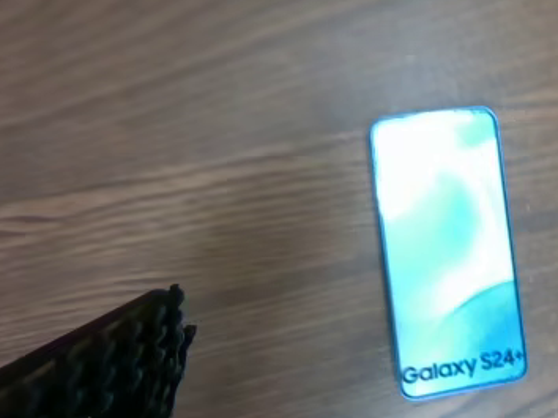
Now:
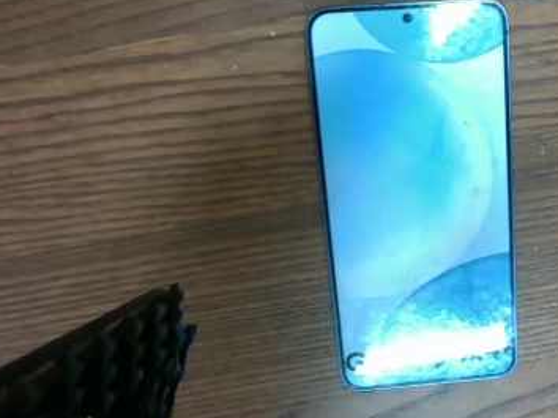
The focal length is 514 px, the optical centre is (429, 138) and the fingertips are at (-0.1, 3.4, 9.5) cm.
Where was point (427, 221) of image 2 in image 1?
[456, 261]
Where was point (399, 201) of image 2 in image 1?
[434, 248]
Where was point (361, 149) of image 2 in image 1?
[407, 211]
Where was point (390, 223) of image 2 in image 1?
[430, 262]
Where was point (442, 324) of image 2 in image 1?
[470, 340]
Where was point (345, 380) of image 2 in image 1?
[402, 392]
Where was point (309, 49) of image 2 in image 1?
[369, 145]
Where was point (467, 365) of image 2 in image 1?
[492, 372]
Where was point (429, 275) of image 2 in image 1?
[459, 302]
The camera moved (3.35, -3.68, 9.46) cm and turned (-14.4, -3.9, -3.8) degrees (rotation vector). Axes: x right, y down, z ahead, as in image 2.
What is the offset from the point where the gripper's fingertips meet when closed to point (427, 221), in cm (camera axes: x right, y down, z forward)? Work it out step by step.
In image 1: (456, 261)
Lens distortion: small
With the camera's turn undone = (456, 261) rotated by (14.4, 3.9, 3.8) degrees = (486, 133)
Parallax in y = 133 − 221 = -88 px
Pixels from centre = 133 − 138 = -5 px
Depth = (focal length × move down − pixels from centre × move ahead) / parallax = (514 × (-3.68) − (-5) × 9.46) / (-88) = (-1891.52 − (-47.3)) / (-88) = -1844.22 / (-88) = 21.0 cm
Right of the camera = (x − centre x) × depth / focal length = (427 − 429) × 21.0 / 514 = -0.1 cm
Down from the camera = (y − centre y) × depth / focal length = (221 − 138) × 21.0 / 514 = 3.4 cm
From the fingertips = (right, down, depth) − fingertips = (-0.1, 3.4, 21.0) − (-0.1, 3.4, 9.5) = (0.0, 0.0, 11.5) cm
Is that point where the fingertips would close? no
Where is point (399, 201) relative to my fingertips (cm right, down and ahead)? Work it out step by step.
In image 1: (434, 248)
Lens distortion: small
With the camera's turn undone = (434, 248) rotated by (14.4, 3.9, 3.8) degrees = (466, 119)
Parallax in y = 119 − 201 = -82 px
Pixels from centre = 119 − 138 = -19 px
Depth = (focal length × move down − pixels from centre × move ahead) / parallax = (514 × (-3.68) − (-19) × 9.46) / (-82) = (-1891.52 − (-179.74)) / (-82) = -1711.78 / (-82) = 20.9 cm
Right of the camera = (x − centre x) × depth / focal length = (399 − 429) × 20.9 / 514 = -1.2 cm
Down from the camera = (y − centre y) × depth / focal length = (201 − 138) × 20.9 / 514 = 2.6 cm
From the fingertips = (right, down, depth) − fingertips = (-1.2, 2.6, 20.9) − (-0.1, 3.4, 9.5) = (-1.1, -0.8, 11.4) cm
Is that point where the fingertips would close? no
